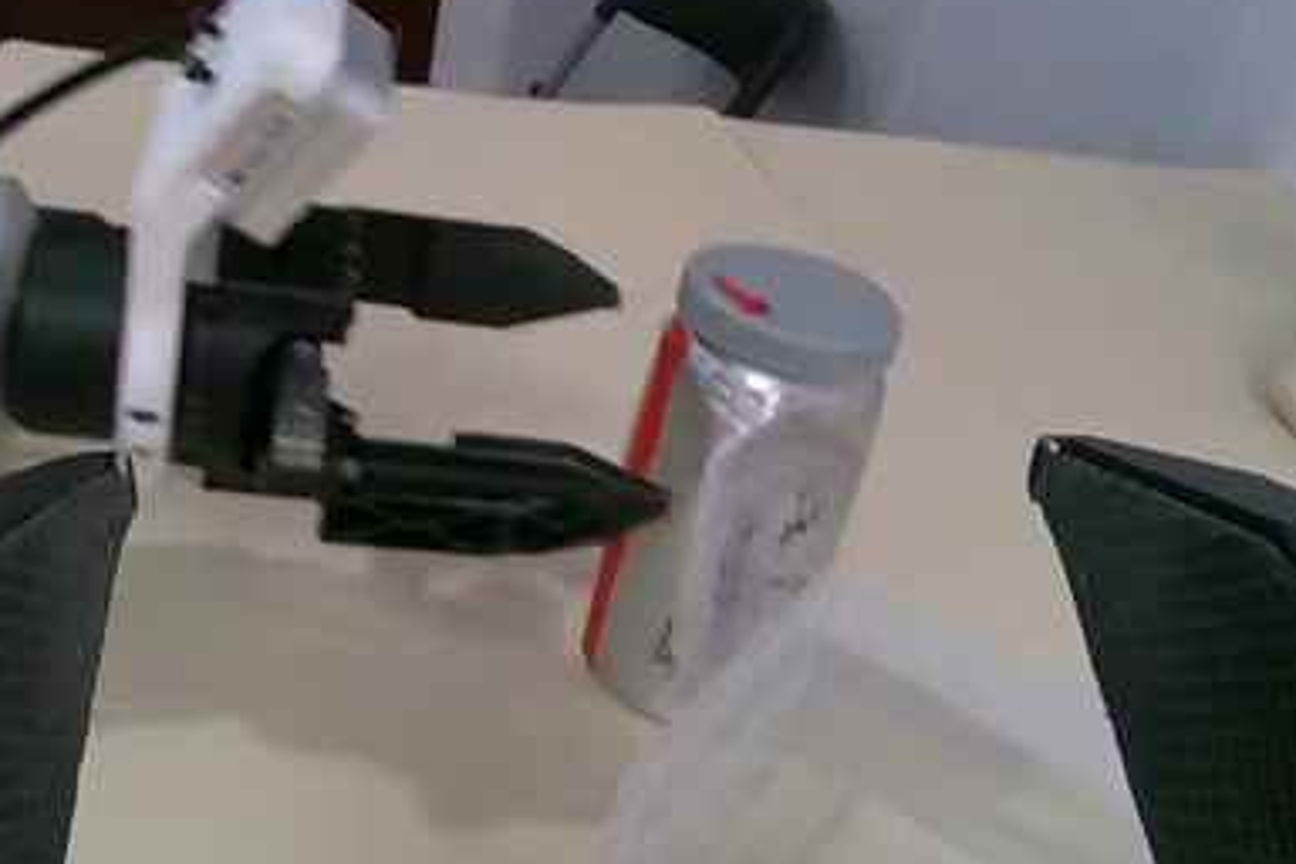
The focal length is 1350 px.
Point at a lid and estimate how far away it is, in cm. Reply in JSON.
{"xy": [798, 315], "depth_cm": 30.3}
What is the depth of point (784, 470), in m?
0.309
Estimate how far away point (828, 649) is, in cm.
34.7
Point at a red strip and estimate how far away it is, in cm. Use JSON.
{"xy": [680, 335], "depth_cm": 30.9}
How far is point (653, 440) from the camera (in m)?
0.315
